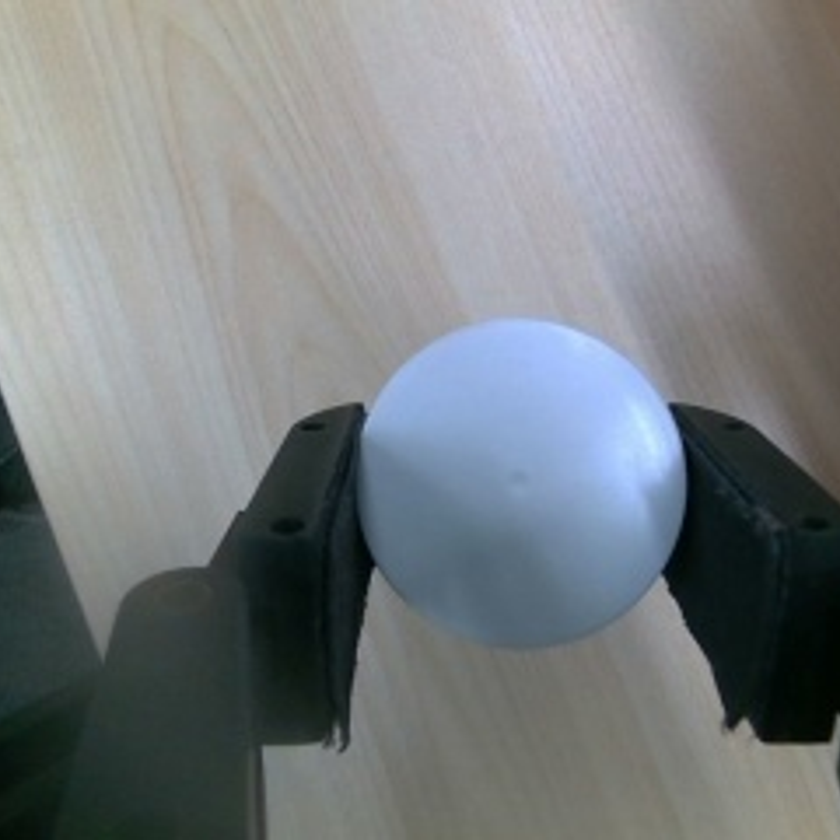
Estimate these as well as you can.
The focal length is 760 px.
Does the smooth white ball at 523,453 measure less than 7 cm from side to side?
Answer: yes
